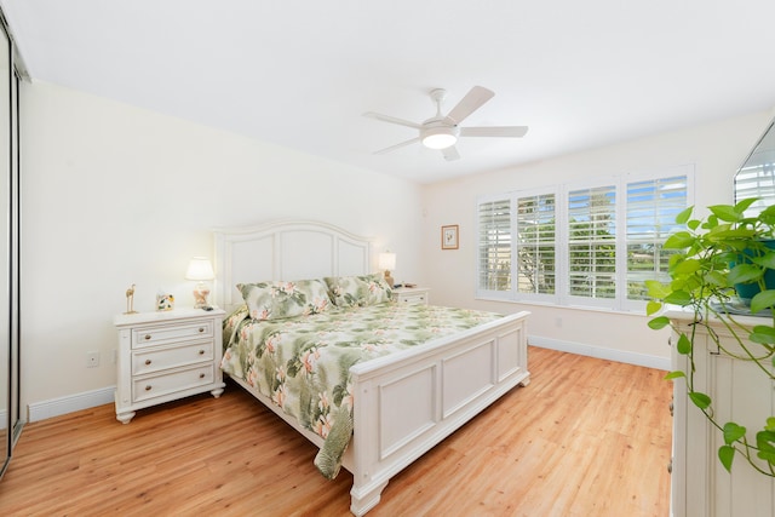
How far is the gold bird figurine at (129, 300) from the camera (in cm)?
268.0
